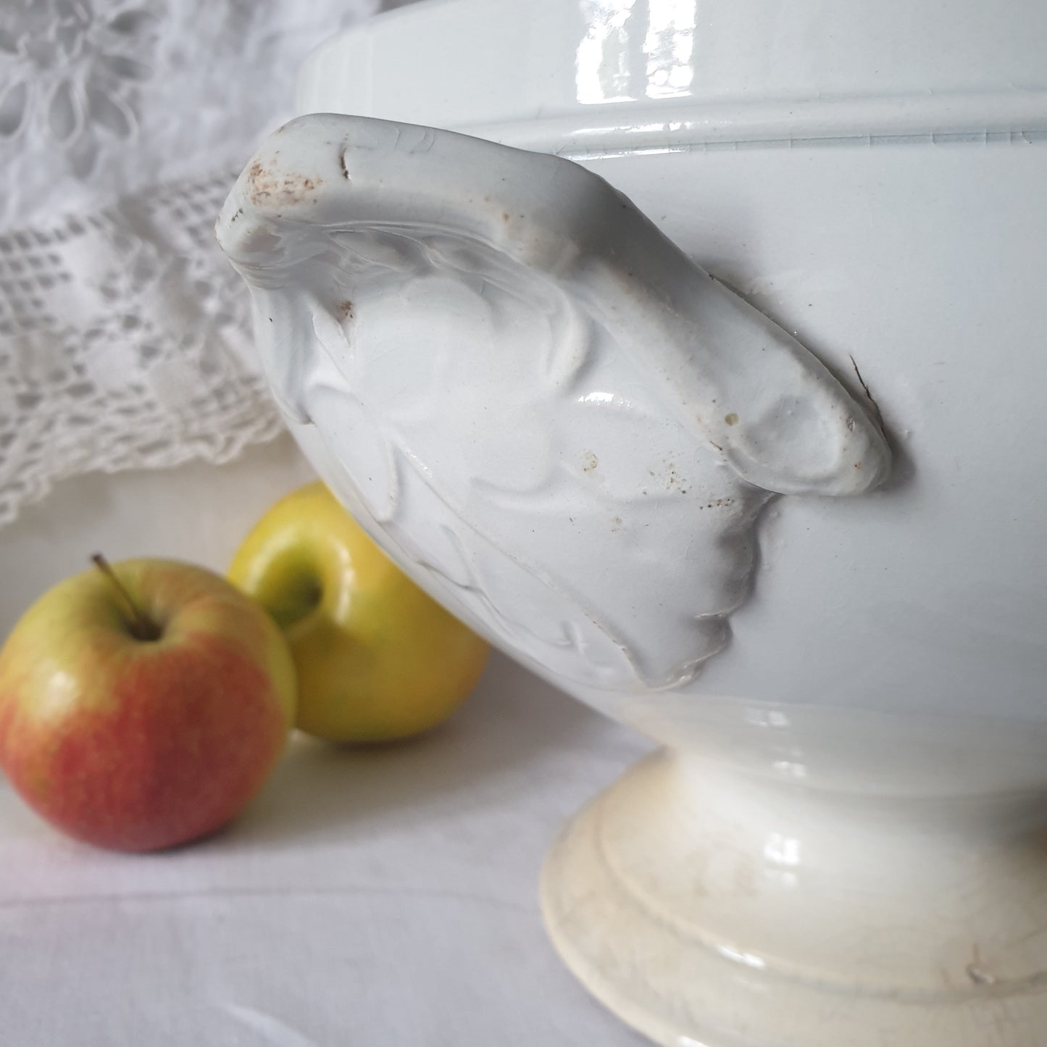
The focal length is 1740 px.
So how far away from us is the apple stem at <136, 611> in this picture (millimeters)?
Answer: 410mm
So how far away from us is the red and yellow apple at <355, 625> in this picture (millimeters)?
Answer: 435mm
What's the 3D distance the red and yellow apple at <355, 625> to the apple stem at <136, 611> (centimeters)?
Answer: 5.5cm
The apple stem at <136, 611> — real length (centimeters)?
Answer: 2.4cm
